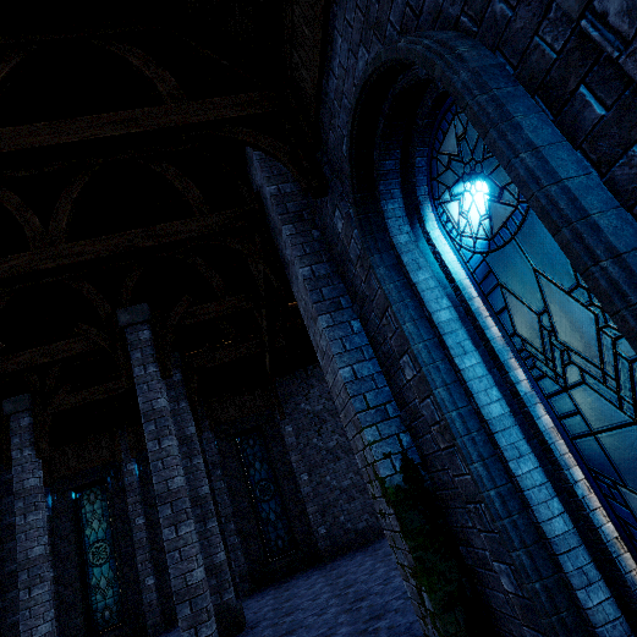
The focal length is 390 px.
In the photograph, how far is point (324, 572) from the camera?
11897mm

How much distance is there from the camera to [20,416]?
34.4ft

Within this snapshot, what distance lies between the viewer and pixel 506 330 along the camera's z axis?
10.1 feet

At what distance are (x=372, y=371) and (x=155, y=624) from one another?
13401mm

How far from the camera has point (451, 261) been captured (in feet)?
11.3

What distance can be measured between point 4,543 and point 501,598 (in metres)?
16.5

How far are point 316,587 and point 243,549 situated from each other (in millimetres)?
4452

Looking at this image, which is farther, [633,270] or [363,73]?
[363,73]

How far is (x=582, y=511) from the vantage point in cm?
268

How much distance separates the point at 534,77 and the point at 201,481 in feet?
35.4

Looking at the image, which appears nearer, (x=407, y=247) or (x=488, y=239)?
(x=488, y=239)

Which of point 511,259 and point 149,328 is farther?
point 149,328

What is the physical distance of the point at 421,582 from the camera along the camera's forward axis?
4.01 meters

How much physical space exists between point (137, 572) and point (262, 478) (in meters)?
5.10

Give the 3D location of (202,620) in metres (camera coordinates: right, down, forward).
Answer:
(-1.95, 5.11, 6.49)

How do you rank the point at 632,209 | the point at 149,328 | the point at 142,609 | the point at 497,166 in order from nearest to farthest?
the point at 632,209
the point at 497,166
the point at 149,328
the point at 142,609

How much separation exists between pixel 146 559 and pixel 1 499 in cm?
563

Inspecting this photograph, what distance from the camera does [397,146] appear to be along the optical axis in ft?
11.0

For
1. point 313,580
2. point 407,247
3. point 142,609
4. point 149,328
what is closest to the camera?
point 407,247

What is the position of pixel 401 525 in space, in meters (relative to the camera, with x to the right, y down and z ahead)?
(0.90, 2.22, 4.13)

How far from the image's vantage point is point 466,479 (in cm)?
340

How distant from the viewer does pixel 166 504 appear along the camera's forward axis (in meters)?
7.23

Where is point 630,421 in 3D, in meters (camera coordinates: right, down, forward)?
(1.84, 0.61, 2.27)
